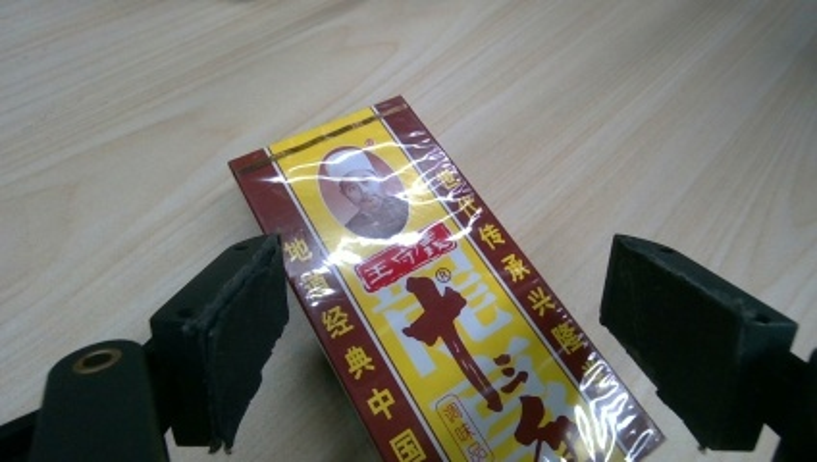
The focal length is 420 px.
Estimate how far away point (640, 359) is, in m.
0.093
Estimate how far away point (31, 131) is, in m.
0.145
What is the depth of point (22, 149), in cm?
14.2
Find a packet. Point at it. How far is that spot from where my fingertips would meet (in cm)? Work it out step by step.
Where the fingertips would meet: at (444, 258), depth ≈ 11.4 cm
Packet: at (478, 378), depth ≈ 9.9 cm
Forward = object depth - fingertip depth = 9.9 - 11.4 = -1.5 cm
Right of the fingertips ≈ 0.7 cm
Down from the fingertips ≈ 2.7 cm
Total distance = √(forward² + right² + down²) = √((-1.5)² + 0.7² + 2.7²) = 3.2 cm
